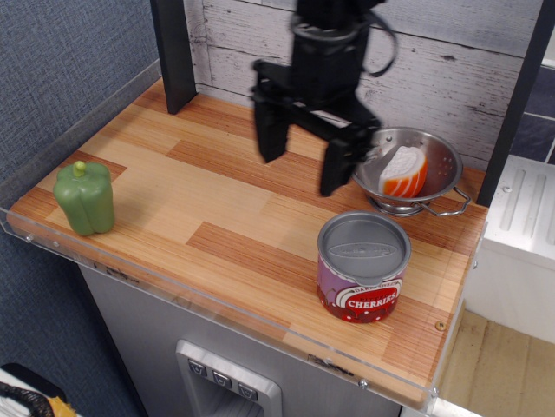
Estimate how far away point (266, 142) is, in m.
0.38
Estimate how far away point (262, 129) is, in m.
0.37
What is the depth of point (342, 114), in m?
0.32
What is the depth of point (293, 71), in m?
0.33
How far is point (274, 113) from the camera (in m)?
0.37
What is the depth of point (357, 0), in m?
0.29
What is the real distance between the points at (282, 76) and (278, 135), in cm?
4.8
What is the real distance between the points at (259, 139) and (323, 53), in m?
0.09
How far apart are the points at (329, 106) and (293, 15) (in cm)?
5.8
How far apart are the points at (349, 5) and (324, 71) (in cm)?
3.9
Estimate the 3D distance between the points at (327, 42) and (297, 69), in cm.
3.4
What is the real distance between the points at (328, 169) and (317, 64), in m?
0.07
